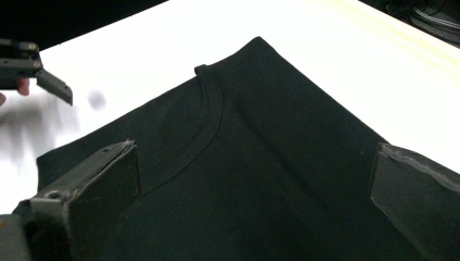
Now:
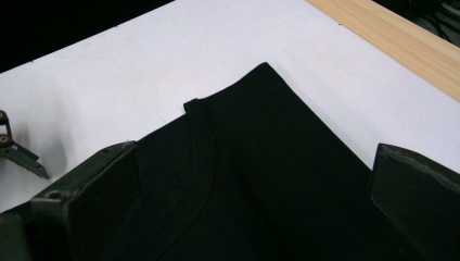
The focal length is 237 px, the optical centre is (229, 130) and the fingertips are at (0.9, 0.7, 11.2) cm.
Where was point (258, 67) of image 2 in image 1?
[253, 40]
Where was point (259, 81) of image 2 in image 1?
[255, 51]
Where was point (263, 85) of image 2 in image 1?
[258, 53]
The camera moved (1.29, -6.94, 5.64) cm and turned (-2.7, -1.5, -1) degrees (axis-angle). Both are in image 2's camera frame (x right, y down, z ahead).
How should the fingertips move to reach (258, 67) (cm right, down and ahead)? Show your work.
In image 1: (253, 40)
Lens distortion: small
Corrected for the turn = (253, 40) rotated by (2.7, 1.5, 1) degrees = (262, 27)
Shift in y = 27 - 67 = -40 px
Pixels from centre = 27 - 130 = -103 px
Depth = (focal length * move down - pixels from centre * move ahead) / shift = (237 * (-6.94) - (-103) * 5.64) / (-40) = (-1644.78 - (-580.92)) / (-40) = -1063.86 / (-40) = 26.6 cm
Right of the camera = (x - centre x) * depth / focal length = (258 - 229) * 26.6 / 237 = 3.3 cm
Down from the camera = (y - centre y) * depth / focal length = (67 - 130) * 26.6 / 237 = -7.1 cm
Offset = (right, down, depth) - fingertips = (3.3, -7.1, 26.6) - (0.9, 0.7, 11.2) = (2.4, -7.8, 15.4) cm
Between the fingers? no
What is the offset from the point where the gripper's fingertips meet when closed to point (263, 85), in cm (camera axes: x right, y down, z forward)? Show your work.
In image 1: (258, 53)
Lens distortion: small
Corrected for the turn = (258, 53) rotated by (2.7, 1.5, 1) degrees = (266, 41)
Shift in y = 41 - 85 = -44 px
Pixels from centre = 41 - 130 = -89 px
Depth = (focal length * move down - pixels from centre * move ahead) / shift = (237 * (-6.94) - (-89) * 5.64) / (-44) = (-1644.78 - (-501.96)) / (-44) = -1142.82 / (-44) = 26.0 cm
Right of the camera = (x - centre x) * depth / focal length = (263 - 229) * 26.0 / 237 = 3.7 cm
Down from the camera = (y - centre y) * depth / focal length = (85 - 130) * 26.0 / 237 = -4.9 cm
Offset = (right, down, depth) - fingertips = (3.7, -4.9, 26.0) - (0.9, 0.7, 11.2) = (2.8, -5.6, 14.8) cm
Between the fingers? no
